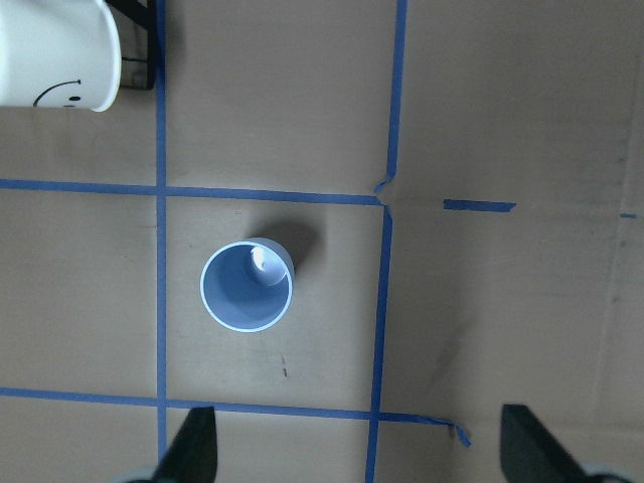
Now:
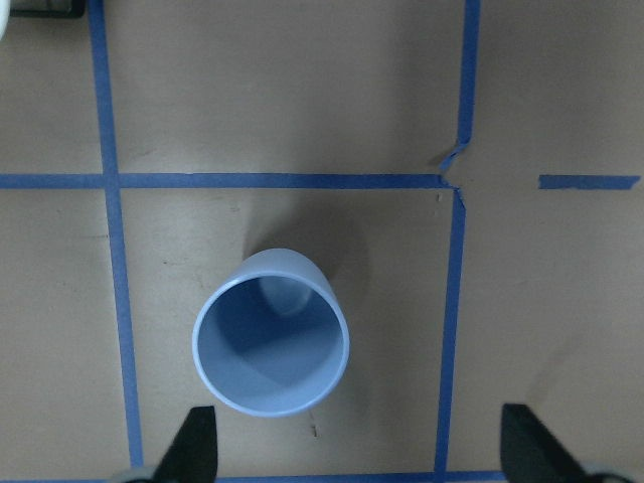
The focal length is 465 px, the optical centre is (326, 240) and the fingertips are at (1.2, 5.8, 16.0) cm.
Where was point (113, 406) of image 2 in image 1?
[149, 343]
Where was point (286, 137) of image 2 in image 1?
[273, 167]
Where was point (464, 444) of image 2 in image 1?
[393, 392]
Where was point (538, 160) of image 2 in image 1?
[443, 189]
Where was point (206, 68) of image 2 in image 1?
[225, 123]
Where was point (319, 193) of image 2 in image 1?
[293, 205]
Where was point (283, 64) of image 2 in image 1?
[273, 121]
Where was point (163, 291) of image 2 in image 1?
[188, 265]
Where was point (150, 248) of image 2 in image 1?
[182, 235]
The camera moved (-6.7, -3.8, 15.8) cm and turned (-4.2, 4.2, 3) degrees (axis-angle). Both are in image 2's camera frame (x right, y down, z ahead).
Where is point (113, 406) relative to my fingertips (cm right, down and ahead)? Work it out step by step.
Match in image 1: (149, 343)
Lens distortion: small
Corrected for the turn = (149, 343) rotated by (4.2, -4.2, -3) degrees = (117, 320)
Shift in y = 320 - 406 = -86 px
Pixels from centre = 320 - 240 = 80 px
Depth = (focal length · move down - pixels from centre · move ahead) / shift = (465 · (-3.8) - 80 · 15.8) / (-86) = (-1767 - 1264) / (-86) = -3031 / (-86) = 35.2 cm
Right of the camera = (x - centre x) · depth / focal length = (113 - 326) · 35.2 / 465 = -16.1 cm
Down from the camera = (y - centre y) · depth / focal length = (406 - 240) · 35.2 / 465 = 12.6 cm
Offset = (right, down, depth) - fingertips = (-16.1, 12.6, 35.2) - (1.2, 5.8, 16.0) = (-17.3, 6.8, 19.2) cm
Between the fingers? no
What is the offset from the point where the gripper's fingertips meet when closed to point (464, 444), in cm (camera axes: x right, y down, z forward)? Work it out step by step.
Match in image 1: (393, 392)
Lens distortion: small
Corrected for the turn = (393, 392) rotated by (4.2, -4.2, -3) degrees = (364, 351)
Shift in x = 364 - 464 = -100 px
Pixels from centre = 364 - 326 = 38 px
Depth = (focal length · move right - pixels from centre · move ahead) / shift = (465 · (-6.7) - 38 · 15.8) / (-100) = (-3115.5 - 600.4) / (-100) = -3715.9 / (-100) = 37.2 cm
Right of the camera = (x - centre x) · depth / focal length = (464 - 326) · 37.2 / 465 = 11.0 cm
Down from the camera = (y - centre y) · depth / focal length = (444 - 240) · 37.2 / 465 = 16.3 cm
Offset = (right, down, depth) - fingertips = (11.0, 16.3, 37.2) - (1.2, 5.8, 16.0) = (9.8, 10.5, 21.2) cm
Between the fingers? no
